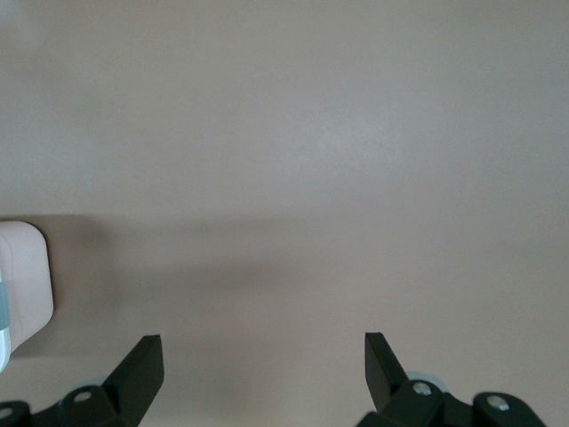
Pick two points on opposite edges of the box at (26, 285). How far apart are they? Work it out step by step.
Real size ≈ 18.3 cm
Edges: (19, 222), (33, 335)
Size in the image = √((33 - 19)² + (335 - 222)²) = 114 px
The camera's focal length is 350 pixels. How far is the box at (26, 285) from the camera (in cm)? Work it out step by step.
Depth = focal length × real size / size in the image = 350 × 18.3 / 114 = 56.2 cm
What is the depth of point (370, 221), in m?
0.581
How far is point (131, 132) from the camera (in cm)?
57.0
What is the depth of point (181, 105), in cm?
56.3
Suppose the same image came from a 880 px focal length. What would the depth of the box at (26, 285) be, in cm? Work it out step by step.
Depth = focal length × real size / size in the image = 880 × 18.3 / 114 = 141.3 cm
